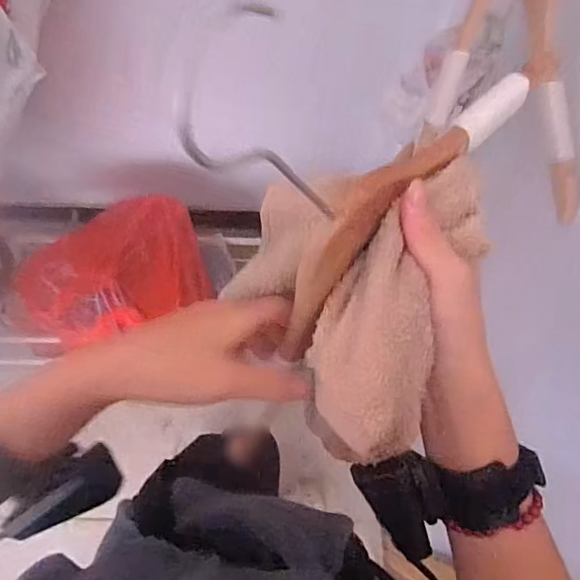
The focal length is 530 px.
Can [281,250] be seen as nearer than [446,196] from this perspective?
No

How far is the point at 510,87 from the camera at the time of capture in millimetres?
342

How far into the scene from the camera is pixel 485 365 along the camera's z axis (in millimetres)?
301

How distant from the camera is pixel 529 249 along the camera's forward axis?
1.772 feet

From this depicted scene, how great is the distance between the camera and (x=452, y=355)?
29.5 cm

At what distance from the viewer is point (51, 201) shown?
4.194ft

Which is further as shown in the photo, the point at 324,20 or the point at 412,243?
the point at 324,20

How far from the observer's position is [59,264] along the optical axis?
1.032 m

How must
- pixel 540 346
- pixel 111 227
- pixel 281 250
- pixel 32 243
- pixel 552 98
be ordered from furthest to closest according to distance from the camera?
pixel 32 243 → pixel 111 227 → pixel 540 346 → pixel 552 98 → pixel 281 250

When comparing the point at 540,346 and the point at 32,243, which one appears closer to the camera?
the point at 540,346

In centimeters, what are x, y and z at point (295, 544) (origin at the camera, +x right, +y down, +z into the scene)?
(0.4, 19.5, 40.7)

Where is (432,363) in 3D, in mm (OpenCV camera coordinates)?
(77, 40, 290)

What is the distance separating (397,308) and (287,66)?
774mm

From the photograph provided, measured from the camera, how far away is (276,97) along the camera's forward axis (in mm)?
967

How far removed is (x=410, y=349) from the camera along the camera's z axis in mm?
279

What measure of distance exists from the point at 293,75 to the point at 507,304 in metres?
0.590

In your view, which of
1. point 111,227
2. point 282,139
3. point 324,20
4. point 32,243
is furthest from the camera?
point 32,243

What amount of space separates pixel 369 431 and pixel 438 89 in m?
0.357

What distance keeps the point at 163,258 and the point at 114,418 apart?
417 millimetres

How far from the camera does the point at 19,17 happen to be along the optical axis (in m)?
0.639

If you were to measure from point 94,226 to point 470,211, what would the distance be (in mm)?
940

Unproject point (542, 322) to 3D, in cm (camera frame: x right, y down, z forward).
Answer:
(25.1, 3.2, 52.9)

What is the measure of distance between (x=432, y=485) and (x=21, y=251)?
1273mm
